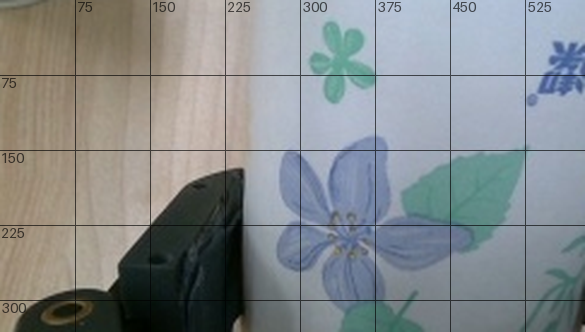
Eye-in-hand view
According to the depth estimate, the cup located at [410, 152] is 5.5 centimeters from the camera.
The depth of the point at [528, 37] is 5.2 centimeters.
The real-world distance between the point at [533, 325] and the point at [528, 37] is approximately 3.5 centimeters.
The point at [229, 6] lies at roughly 19.2 centimeters from the camera.
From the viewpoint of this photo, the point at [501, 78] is 5.3 centimeters away.
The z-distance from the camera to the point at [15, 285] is 18.3 centimeters.
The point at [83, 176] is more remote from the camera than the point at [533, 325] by 12.6 centimeters.
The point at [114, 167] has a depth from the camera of 18.7 centimeters.
